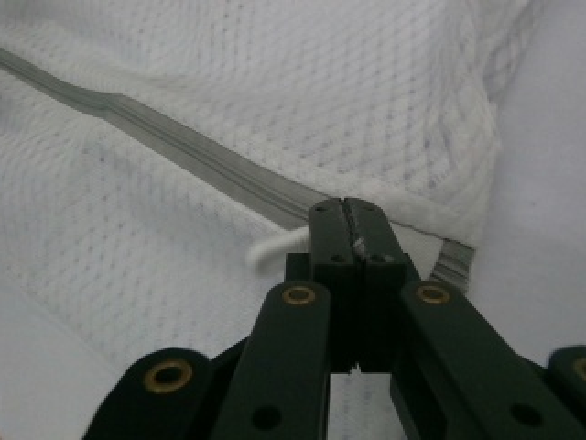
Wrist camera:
(1) Say the depth of the zipper near 180,149. Reply in plain English.
Solution: The zipper near 180,149 sits about 15.1 cm away.
(2) does the camera sit more than 17 cm from pixel 52,39
True or false?
Solution: True
(3) Could you estimate how far pixel 365,292 is from the camera? Reply in plain English.
Solution: Its depth is about 7.7 cm.
(4) Tell me the distance from the viewpoint to pixel 244,132. Reply in plain English.
Solution: 14.5 cm.
(5) Tell me the distance between the camera and pixel 550,209. Reply in plain English.
Solution: The depth is 11.1 cm.
(6) Which is further into the scene, pixel 259,120 or pixel 515,264? Reply in plain English.
Solution: The more distant is pixel 259,120.
(7) Find the distance between pixel 52,39 and the zipper near 180,149. Reply in plain English.
Solution: Best guess: 13.3 cm.
(8) How far away from the viewer does pixel 418,110 sit? Reply in plain English.
Solution: Pixel 418,110 sits about 13.2 cm away.
